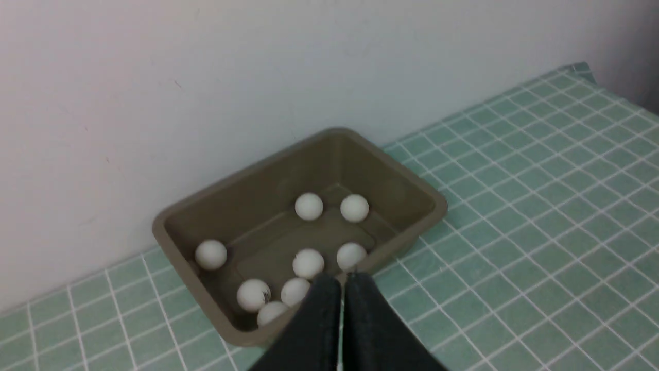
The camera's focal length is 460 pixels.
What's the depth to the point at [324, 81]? 601 millimetres.
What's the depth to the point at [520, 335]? 565 millimetres.
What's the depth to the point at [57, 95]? 440 millimetres.
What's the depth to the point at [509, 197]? 736 millimetres.
